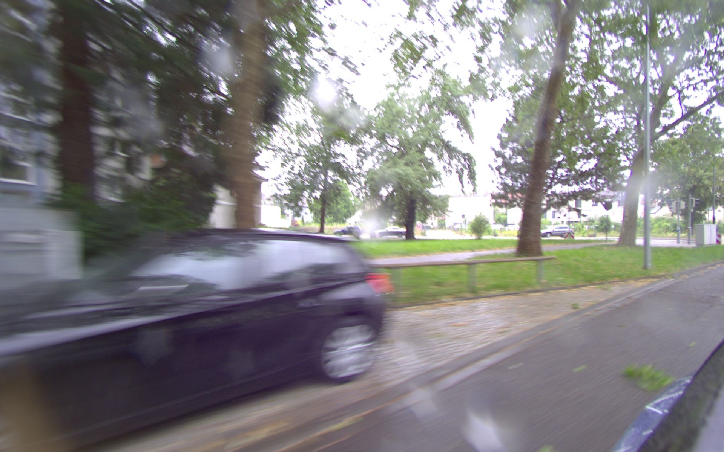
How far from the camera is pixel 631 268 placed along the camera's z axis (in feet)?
34.5

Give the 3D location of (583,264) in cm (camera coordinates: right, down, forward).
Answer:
(672, 124, 1112)

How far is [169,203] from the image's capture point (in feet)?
31.3

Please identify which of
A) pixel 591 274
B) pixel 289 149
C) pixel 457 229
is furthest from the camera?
pixel 457 229

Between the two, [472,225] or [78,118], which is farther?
[472,225]

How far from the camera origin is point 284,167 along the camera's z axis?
40824 millimetres

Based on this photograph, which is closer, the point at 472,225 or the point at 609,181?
the point at 609,181

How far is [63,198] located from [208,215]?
20.2m

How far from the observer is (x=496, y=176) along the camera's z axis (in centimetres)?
2886

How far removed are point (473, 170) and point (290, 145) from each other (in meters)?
22.3

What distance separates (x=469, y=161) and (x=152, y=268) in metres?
40.2

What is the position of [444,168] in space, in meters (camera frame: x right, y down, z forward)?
(8.04, -4.77, 34.66)

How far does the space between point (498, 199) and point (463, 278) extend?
23.1 meters

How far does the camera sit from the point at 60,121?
423 inches

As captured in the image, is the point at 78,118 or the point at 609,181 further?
the point at 609,181

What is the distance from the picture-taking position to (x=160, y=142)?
1151cm

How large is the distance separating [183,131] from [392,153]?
2807 cm

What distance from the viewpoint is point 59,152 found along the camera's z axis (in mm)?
10749

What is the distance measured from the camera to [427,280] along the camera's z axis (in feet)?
27.7

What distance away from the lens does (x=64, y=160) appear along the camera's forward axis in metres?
10.7

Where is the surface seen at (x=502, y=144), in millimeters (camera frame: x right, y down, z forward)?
(10580, -5463, 27319)

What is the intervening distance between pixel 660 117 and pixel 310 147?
92.1 ft

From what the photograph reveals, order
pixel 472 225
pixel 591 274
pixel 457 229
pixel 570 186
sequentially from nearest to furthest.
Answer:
1. pixel 591 274
2. pixel 570 186
3. pixel 472 225
4. pixel 457 229
